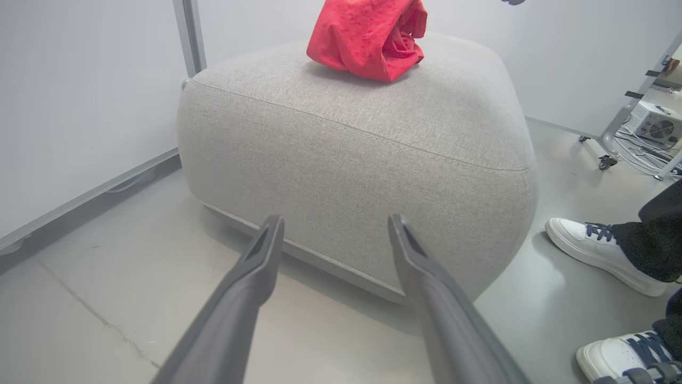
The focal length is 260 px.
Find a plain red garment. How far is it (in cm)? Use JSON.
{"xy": [367, 37], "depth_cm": 32.0}
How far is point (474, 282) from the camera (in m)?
0.326
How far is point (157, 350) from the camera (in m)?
0.382
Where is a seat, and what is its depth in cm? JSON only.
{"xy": [346, 149], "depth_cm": 30.6}
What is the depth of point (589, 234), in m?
0.598
